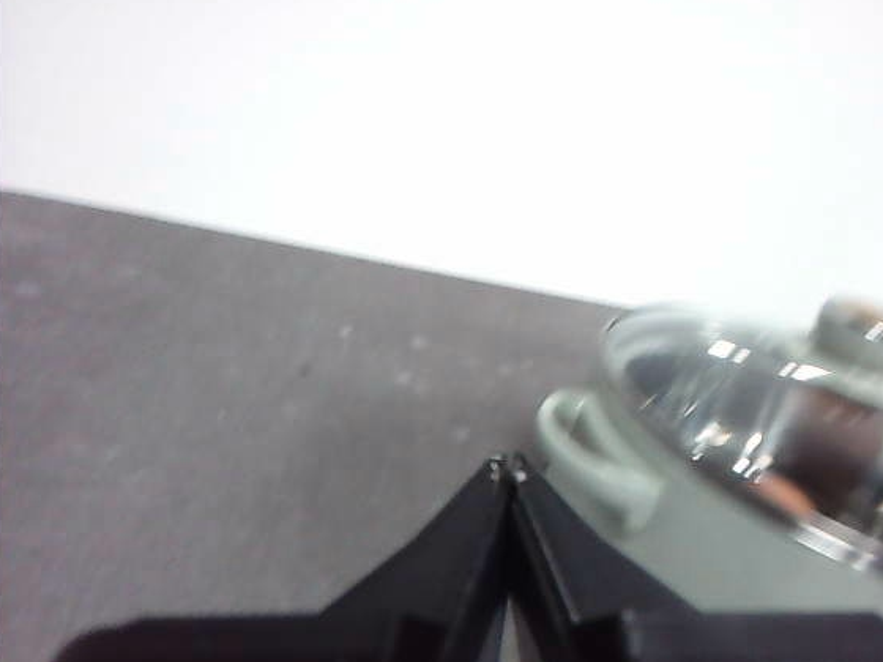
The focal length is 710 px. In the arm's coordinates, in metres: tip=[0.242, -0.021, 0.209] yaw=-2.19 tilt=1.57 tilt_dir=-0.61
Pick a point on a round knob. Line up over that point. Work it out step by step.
Round knob: at (868, 338)
Spot straight below the gripper: below the image
Error right in the image ≈ 0.171 m
Error up in the image ≈ 0.194 m
Image right, in the arm's axes = (cos(yaw), sin(yaw)) = (cos(-2.19), sin(-2.19)) = (-0.580, -0.814)
Image up, in the arm's axes = (-sin(yaw), cos(yaw)) = (0.814, -0.580)
Move = error right × image right + error up × image up = 0.171 × (-0.580, -0.814) + 0.194 × (0.814, -0.580) = (0.059, -0.252) m
Target = tip + move = (0.242, -0.021) + (0.059, -0.252) = (0.301, -0.273) m
Distance to move = √(0.059² + (-0.252)²) = 0.259 m
Lined up to begin with (within 0.02 m)? 0.259 ≥ 0.02, so no
